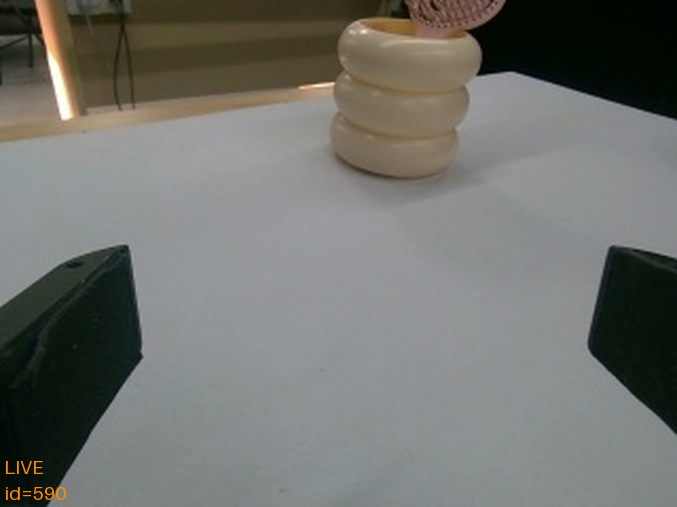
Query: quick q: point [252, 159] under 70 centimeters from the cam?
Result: yes
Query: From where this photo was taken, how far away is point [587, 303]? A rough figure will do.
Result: 25 centimeters
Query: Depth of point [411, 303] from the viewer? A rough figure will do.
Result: 24 centimeters
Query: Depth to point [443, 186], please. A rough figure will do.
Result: 35 centimeters
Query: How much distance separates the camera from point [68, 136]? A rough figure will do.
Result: 36 centimeters
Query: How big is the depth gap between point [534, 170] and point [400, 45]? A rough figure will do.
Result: 9 centimeters
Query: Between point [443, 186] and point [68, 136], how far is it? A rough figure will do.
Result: 30 centimeters
